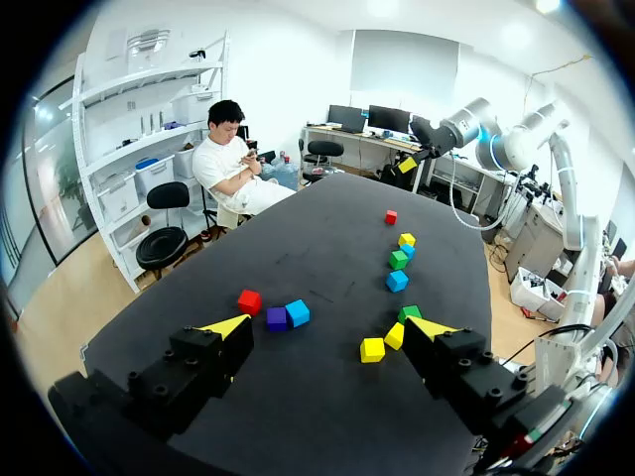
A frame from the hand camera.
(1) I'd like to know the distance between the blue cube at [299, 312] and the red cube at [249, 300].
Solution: It comes to 8.8 cm.
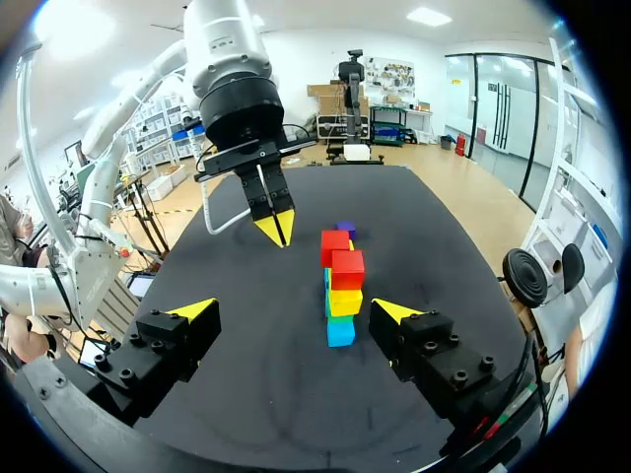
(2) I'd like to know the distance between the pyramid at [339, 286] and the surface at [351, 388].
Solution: It comes to 13.1 cm.
